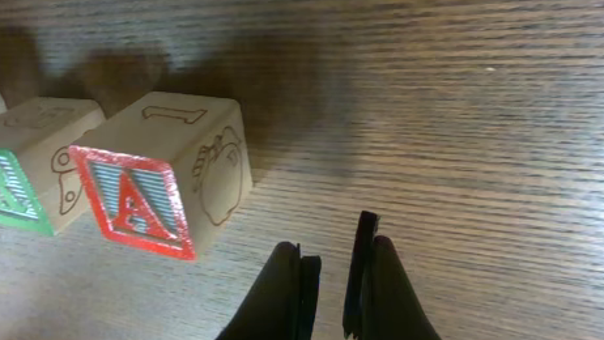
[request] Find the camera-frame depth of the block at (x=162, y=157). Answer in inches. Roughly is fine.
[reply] Estimated at 4 inches.
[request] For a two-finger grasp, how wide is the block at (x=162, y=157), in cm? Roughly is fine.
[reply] roughly 4 centimeters
